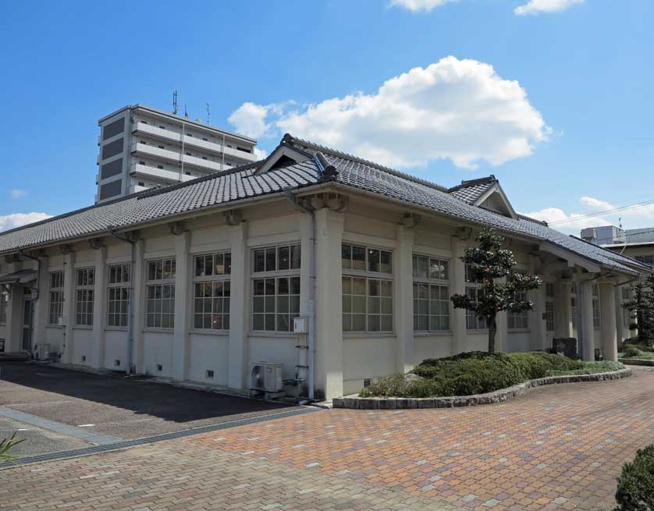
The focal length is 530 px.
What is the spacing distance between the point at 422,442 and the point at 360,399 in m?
2.84

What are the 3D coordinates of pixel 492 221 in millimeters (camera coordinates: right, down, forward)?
(4799, -971, 15445)

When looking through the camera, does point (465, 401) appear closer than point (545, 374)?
Yes

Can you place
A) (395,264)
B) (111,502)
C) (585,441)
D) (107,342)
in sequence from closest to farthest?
1. (111,502)
2. (585,441)
3. (395,264)
4. (107,342)

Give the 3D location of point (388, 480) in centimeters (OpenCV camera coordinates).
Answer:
(64, 235, 555)

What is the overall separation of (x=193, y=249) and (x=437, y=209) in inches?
240

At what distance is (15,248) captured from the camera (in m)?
19.8

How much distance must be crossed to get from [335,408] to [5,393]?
738 centimetres

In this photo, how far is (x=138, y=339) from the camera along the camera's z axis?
1490cm

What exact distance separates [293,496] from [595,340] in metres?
21.6

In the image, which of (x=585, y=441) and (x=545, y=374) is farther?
(x=545, y=374)

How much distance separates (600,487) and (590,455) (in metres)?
1.23

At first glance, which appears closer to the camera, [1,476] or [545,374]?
[1,476]

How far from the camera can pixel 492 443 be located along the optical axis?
6.91m

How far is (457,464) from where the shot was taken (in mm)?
6047

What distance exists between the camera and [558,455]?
20.7 ft

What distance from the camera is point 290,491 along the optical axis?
528cm

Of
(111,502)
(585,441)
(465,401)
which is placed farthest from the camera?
(465,401)

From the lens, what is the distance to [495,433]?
24.5ft

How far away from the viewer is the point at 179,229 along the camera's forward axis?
13.7 m

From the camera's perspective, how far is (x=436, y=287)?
1389cm

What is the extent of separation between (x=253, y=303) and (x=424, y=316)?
4.35 m

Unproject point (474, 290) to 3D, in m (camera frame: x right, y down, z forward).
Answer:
(4.29, 1.02, 15.47)
